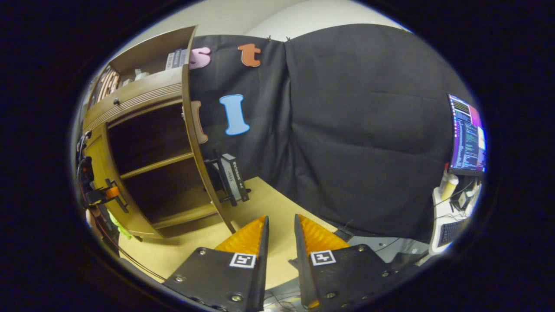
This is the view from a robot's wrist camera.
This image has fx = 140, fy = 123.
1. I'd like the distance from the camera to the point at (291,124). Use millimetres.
1191 millimetres
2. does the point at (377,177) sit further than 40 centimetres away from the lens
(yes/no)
Yes
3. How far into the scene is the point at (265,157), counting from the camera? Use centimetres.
114.9 centimetres
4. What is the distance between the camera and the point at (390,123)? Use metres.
0.542 metres
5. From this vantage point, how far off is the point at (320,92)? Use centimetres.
85.9 centimetres
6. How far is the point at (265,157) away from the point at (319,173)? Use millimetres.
472 millimetres
